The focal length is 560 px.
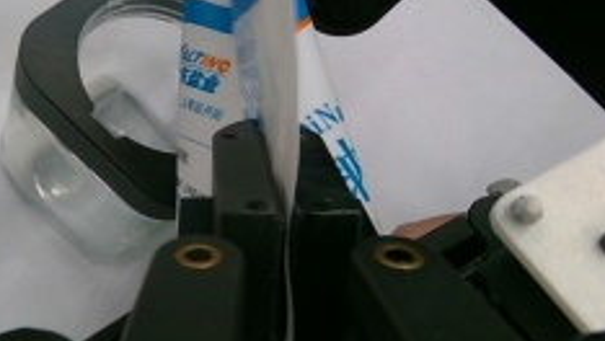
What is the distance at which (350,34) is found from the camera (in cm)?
19.3

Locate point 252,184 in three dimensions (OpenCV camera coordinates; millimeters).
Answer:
(-8, 2, 88)

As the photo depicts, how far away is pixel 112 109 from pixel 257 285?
0.599 ft

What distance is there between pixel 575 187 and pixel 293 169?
6.1 centimetres

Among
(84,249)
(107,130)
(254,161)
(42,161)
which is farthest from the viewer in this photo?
(84,249)

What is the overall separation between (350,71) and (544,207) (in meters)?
0.223

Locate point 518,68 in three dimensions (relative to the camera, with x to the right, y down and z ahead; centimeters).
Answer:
(14.8, -7.2, 42.2)

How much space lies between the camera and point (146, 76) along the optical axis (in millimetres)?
258

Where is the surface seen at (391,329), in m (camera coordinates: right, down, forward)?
(0.010, 0.018, 0.065)

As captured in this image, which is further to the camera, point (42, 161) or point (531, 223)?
point (42, 161)

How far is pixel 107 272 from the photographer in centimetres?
21.5

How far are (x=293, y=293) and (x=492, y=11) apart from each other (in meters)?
0.396

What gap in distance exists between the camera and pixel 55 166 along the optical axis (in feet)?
0.556

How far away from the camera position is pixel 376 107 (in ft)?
1.086

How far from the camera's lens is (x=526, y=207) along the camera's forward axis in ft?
0.382

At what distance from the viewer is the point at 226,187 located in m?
0.087

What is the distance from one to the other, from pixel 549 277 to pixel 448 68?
0.283m

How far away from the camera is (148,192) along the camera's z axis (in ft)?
0.494

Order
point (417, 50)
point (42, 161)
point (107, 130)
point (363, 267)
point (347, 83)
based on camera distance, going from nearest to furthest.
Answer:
1. point (363, 267)
2. point (107, 130)
3. point (42, 161)
4. point (347, 83)
5. point (417, 50)

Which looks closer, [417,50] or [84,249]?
[84,249]

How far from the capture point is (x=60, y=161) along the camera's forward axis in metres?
0.165

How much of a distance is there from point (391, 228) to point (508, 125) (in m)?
0.135

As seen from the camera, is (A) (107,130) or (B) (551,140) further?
(B) (551,140)
